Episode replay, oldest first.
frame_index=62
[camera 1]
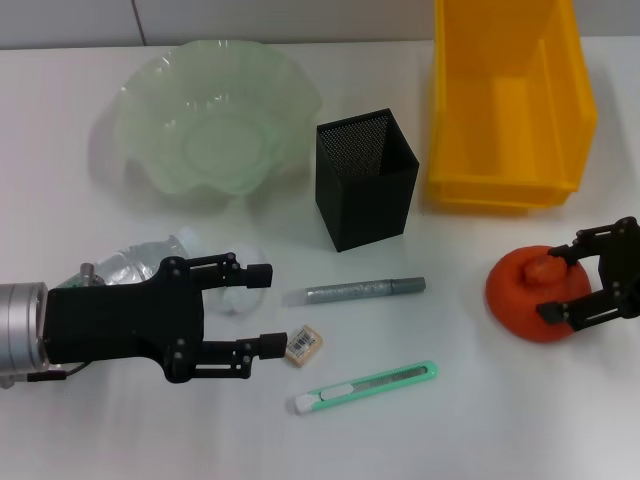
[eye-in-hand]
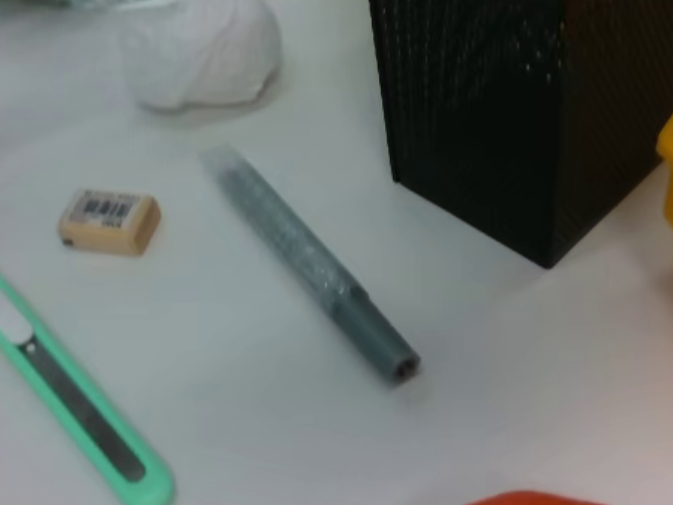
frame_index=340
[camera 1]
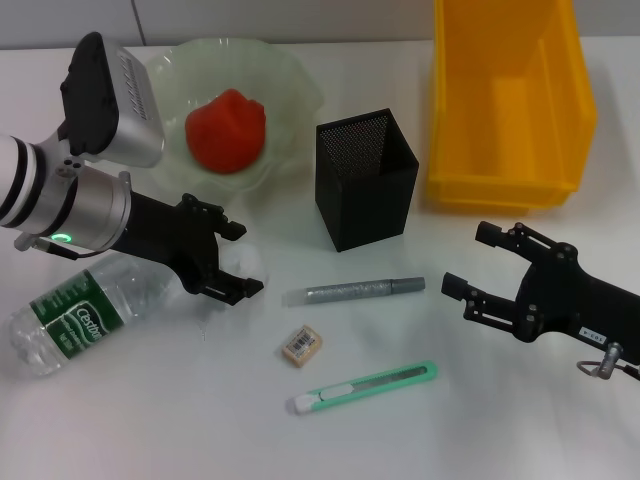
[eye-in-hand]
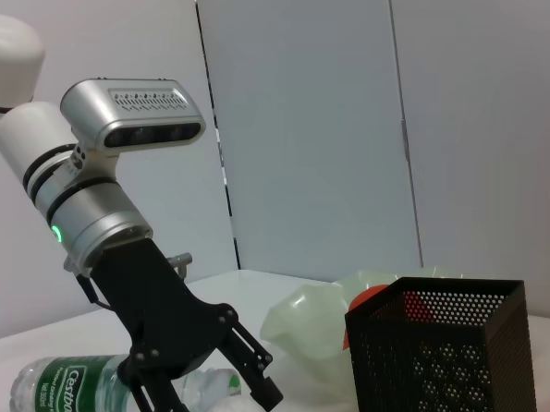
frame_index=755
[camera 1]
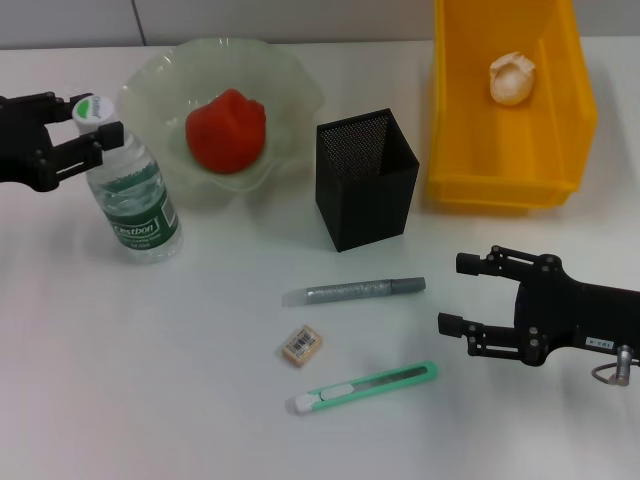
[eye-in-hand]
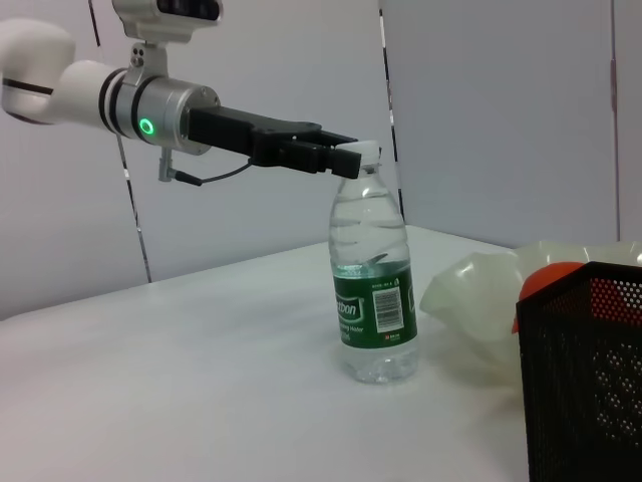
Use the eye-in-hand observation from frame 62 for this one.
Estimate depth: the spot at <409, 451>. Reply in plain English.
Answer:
From where the picture was taken, the spot at <409, 451> is about 27.4 centimeters away.
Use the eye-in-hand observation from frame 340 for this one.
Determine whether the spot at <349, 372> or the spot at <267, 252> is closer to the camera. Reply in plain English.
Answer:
In the depth comparison of the spot at <349, 372> and the spot at <267, 252>, the closer one is the spot at <349, 372>.
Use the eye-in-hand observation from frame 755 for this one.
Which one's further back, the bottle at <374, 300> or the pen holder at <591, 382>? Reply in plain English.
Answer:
For the bottle at <374, 300> versus the pen holder at <591, 382>, the deeper object is the bottle.
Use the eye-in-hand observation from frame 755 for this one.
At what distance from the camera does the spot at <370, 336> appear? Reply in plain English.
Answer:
The estimated depth of the spot at <370, 336> from the camera is 44.2 centimeters.
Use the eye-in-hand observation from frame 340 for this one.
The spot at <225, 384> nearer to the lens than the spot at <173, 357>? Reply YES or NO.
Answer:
NO.
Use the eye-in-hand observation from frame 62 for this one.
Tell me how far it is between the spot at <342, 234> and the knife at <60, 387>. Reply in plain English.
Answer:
The distance from the spot at <342, 234> to the knife at <60, 387> is 11.2 centimeters.
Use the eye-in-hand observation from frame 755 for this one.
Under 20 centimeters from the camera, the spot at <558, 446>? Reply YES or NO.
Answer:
NO.
